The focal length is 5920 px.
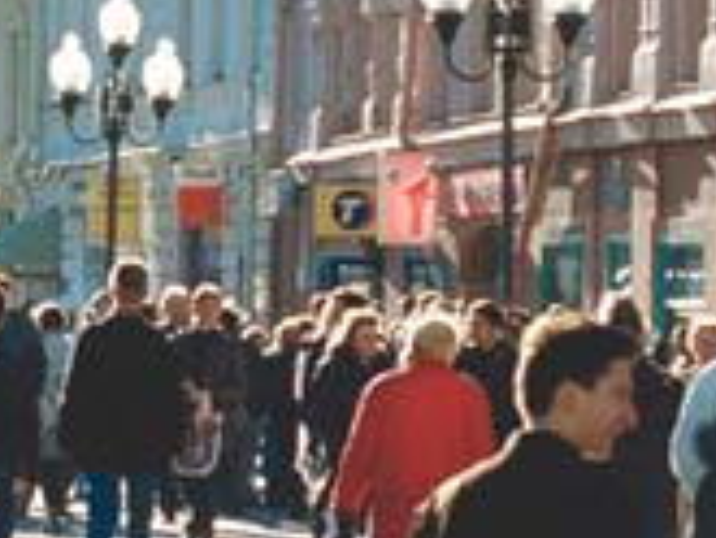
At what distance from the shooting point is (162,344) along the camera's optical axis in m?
25.8

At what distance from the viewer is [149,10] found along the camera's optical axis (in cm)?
6863

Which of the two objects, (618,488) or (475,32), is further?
(475,32)

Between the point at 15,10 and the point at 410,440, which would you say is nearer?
the point at 410,440

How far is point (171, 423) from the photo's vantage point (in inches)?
1011

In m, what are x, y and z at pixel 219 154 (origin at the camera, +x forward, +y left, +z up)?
(65.33, 1.53, 1.27)

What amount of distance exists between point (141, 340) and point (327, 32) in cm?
3485

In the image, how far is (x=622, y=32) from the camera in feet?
170

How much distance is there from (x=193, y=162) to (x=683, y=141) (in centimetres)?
1739

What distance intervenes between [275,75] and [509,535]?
51643mm

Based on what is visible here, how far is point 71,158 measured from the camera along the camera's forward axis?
7185 centimetres

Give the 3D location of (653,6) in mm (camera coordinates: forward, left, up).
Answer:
(50724, -2531, 2252)

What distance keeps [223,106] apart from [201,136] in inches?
38.4

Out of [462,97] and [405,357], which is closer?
[405,357]

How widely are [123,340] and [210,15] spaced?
40.3m

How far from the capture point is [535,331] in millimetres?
11585

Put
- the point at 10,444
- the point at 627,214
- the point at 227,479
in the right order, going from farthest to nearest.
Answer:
the point at 627,214 → the point at 227,479 → the point at 10,444

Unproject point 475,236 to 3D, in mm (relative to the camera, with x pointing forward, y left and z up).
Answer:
(55679, -1102, 306)

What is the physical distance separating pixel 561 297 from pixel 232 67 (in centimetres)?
1229

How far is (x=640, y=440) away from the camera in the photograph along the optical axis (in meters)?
23.4

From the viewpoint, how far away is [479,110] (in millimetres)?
56130

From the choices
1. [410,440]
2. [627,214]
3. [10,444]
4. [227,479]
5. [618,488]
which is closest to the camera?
[618,488]

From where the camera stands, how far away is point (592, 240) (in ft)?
173
